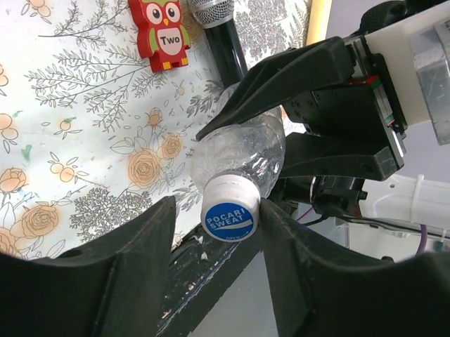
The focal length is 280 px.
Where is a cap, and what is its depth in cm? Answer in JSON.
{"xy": [232, 196], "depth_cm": 13.3}
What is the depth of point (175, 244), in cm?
36.1
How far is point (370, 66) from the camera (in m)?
0.15
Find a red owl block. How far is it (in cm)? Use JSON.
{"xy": [163, 38], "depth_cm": 26.8}
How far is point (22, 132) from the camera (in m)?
0.21
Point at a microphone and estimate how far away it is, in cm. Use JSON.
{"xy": [213, 14], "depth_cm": 28.7}
